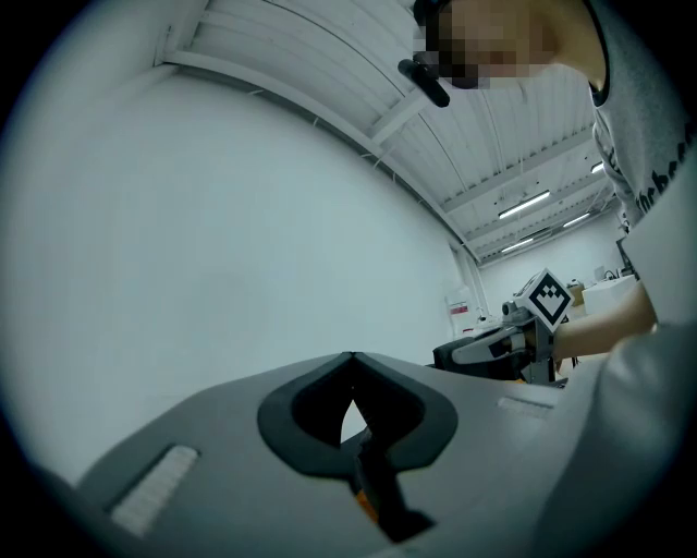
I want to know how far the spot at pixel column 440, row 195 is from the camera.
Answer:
roughly 220.3cm
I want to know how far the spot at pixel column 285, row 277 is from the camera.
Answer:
roughly 58.3cm
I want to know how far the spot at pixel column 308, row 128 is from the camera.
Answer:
roughly 105.3cm
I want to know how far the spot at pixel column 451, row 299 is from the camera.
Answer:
roughly 147.4cm
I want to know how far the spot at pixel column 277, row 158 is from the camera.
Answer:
roughly 73.7cm
